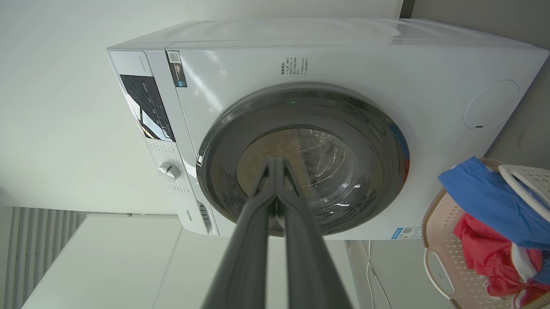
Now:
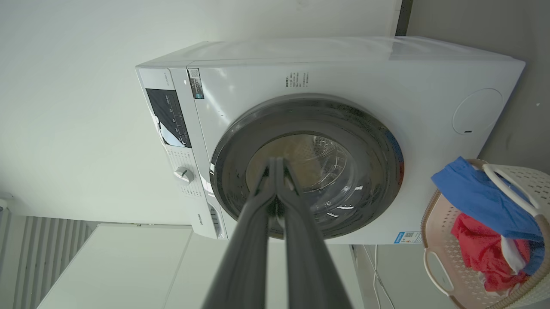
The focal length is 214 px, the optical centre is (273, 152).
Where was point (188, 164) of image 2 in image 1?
[173, 159]
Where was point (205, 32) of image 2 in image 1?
[192, 10]
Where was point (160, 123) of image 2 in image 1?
[143, 112]
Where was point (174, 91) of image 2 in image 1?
[152, 78]
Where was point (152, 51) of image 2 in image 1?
[135, 31]
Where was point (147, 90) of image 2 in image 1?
[121, 76]
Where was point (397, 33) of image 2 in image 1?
[401, 15]
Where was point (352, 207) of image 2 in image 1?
[350, 204]
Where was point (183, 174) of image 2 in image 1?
[168, 170]
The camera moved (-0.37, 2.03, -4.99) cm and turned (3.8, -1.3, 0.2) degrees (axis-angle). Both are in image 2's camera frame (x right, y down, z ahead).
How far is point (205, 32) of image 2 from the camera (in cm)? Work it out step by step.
In image 1: (192, 10)
Lens distortion: small
Corrected for the turn = (192, 10) rotated by (-3.8, 1.3, -0.2) degrees = (200, 31)
Shift in x = 200 - 205 = -5 px, too small to triangulate
Depth ≈ 89.9 cm
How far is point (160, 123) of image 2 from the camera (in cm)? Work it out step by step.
In image 1: (143, 112)
Lens distortion: small
Corrected for the turn = (143, 112) rotated by (-3.8, 1.3, -0.2) degrees = (151, 127)
Shift in x = 151 - 160 = -9 px, too small to triangulate
Depth ≈ 52.6 cm
